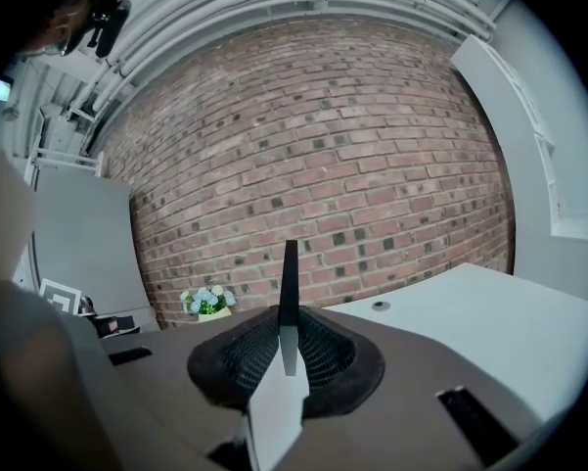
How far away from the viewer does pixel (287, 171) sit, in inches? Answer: 19.6 in
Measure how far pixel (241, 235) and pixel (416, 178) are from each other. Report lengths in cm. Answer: 69.9 cm
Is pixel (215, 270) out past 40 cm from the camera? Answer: yes
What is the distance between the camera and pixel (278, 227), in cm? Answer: 51.6 cm
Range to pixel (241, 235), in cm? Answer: 53.2 cm
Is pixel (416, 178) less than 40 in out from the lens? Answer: yes
